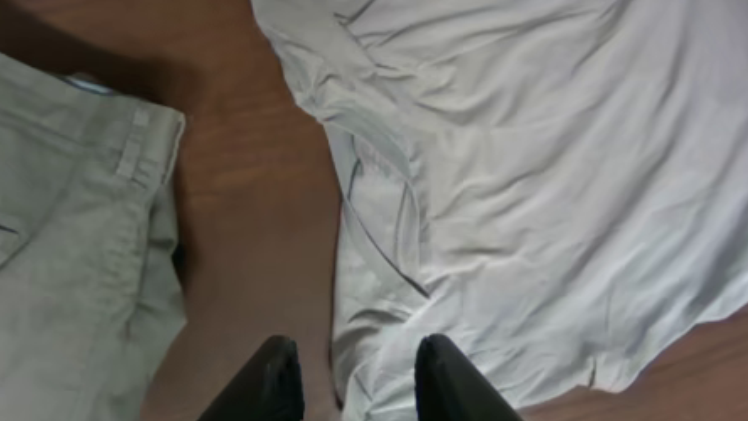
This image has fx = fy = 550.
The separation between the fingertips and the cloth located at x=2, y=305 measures 12.2 in.
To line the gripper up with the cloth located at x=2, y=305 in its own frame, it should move 8.2 in to the left and 5.5 in down.
